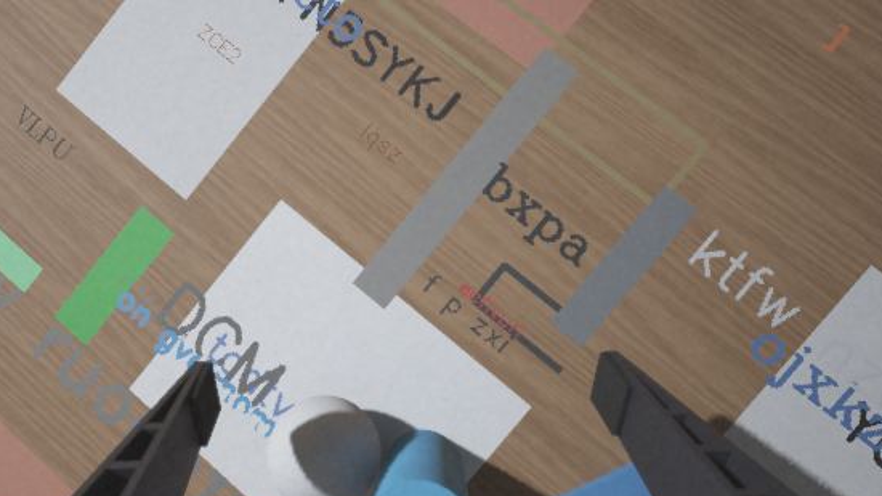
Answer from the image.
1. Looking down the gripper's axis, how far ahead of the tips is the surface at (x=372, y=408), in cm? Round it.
4 centimetres
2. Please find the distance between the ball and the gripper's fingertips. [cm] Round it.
4 centimetres
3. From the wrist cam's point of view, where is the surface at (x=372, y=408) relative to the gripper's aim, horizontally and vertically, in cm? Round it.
Left: 1 centimetre, down: 4 centimetres
